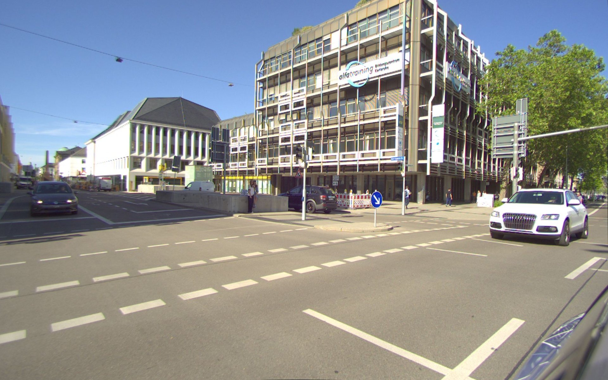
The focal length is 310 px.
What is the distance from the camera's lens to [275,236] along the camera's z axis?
9.30 metres

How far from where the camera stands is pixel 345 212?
21.0 metres

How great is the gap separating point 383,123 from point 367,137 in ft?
7.91

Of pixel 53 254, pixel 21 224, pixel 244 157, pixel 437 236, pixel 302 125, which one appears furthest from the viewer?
pixel 244 157

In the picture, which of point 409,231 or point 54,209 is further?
point 54,209

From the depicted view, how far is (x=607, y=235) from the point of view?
11138 mm

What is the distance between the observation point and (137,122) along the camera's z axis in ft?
198

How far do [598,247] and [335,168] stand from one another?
93.1ft

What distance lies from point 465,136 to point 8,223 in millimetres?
39323

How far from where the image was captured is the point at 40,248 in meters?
7.62

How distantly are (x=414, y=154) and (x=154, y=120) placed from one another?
5278cm

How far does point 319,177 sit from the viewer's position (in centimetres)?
5160

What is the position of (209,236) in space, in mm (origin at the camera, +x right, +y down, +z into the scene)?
(-2689, 1422, 9307)

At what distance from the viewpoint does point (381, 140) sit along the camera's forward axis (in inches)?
1219

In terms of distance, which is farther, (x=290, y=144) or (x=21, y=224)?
(x=290, y=144)

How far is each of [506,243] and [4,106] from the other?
233 ft

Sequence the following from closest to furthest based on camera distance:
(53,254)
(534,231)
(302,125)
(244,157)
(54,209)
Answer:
(53,254) → (534,231) → (54,209) → (302,125) → (244,157)

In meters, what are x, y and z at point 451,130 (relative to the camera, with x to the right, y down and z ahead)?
(15.79, -5.60, 32.76)

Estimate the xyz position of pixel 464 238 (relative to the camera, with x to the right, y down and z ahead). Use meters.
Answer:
(4.95, 1.51, 9.45)

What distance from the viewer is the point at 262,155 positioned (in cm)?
4576

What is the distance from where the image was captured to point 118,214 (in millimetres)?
15294

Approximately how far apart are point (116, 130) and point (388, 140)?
5909cm

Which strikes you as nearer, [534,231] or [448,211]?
[534,231]
